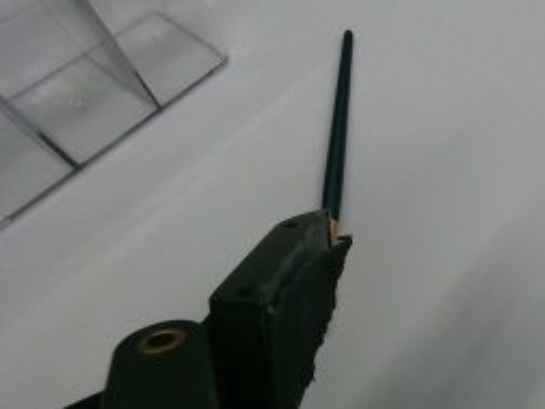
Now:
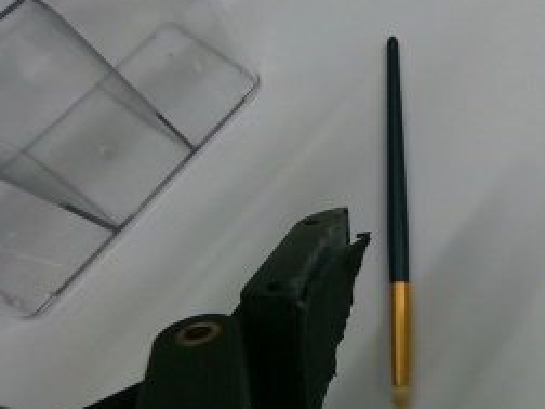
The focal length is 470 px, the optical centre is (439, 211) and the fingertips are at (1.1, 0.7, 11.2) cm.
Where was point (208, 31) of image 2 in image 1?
[190, 19]
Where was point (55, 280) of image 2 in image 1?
[11, 205]
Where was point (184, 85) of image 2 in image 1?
[162, 58]
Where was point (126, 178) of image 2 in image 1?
[94, 128]
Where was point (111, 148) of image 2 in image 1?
[86, 103]
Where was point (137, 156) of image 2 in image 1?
[107, 111]
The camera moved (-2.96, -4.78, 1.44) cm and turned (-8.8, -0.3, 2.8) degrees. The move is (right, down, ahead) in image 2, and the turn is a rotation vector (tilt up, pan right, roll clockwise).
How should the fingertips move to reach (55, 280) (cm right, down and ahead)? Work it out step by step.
Match in image 1: (11, 205)
Lens distortion: small
Without the rotation = (11, 205) rotated by (8.8, 0.3, -2.8) degrees = (10, 153)
Disparity in y = 153 - 280 = -127 px
Pixels from centre = 153 - 211 = -58 px
Depth = (focal length × move down - pixels from centre × move ahead) / disparity = (470 × (-4.78) - (-58) × 1.44) / (-127) = (-2246.6 - (-83.52)) / (-127) = -2163.08 / (-127) = 17.0 cm
Right of the camera ≈ -14.1 cm
Down from the camera ≈ 2.5 cm
Offset = (right, down, depth) - fingertips = (-14.1, 2.5, 17.0) - (1.1, 0.7, 11.2) = (-15.2, 1.8, 5.8) cm
If I closed now, would that point be between the fingertips? no
